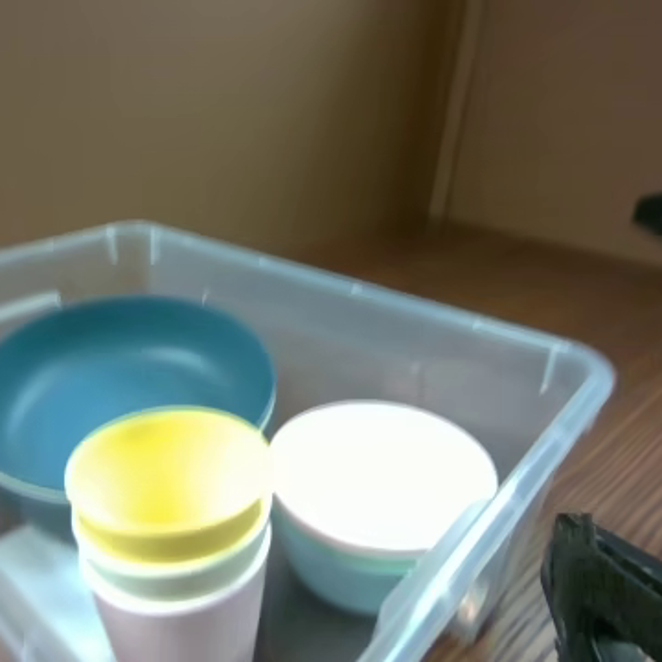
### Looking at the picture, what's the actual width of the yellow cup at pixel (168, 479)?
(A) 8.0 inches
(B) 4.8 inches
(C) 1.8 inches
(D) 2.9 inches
(D) 2.9 inches

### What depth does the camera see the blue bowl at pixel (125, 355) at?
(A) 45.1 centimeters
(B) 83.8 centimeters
(A) 45.1 centimeters

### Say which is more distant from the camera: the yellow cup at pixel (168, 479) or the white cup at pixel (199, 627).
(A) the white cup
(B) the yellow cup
(B) the yellow cup

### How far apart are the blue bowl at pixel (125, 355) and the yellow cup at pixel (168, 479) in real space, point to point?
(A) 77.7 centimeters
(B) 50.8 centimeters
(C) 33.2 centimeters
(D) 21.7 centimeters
(D) 21.7 centimeters

